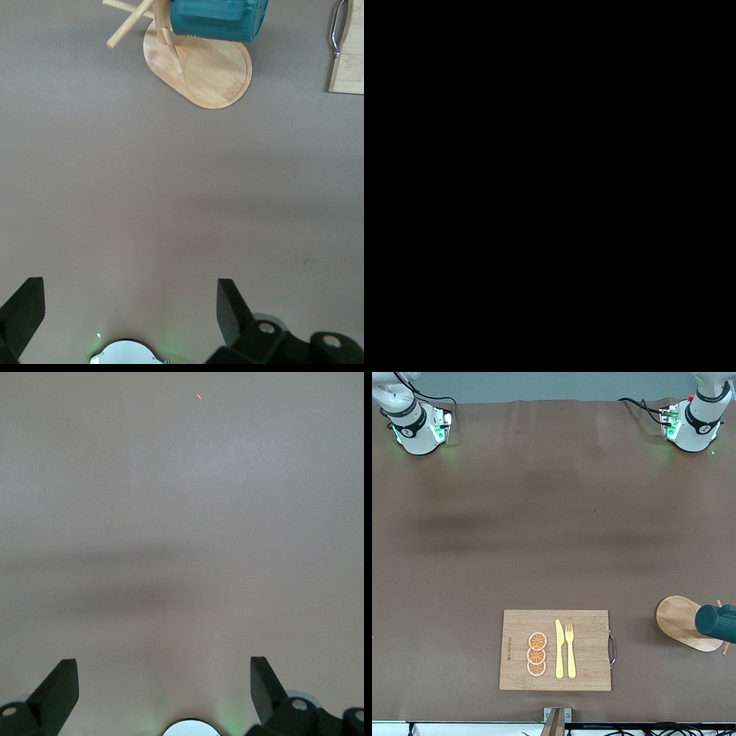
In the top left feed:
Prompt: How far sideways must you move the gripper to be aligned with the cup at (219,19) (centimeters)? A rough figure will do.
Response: right 9

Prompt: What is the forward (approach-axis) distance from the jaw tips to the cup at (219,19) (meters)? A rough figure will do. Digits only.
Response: 0.17

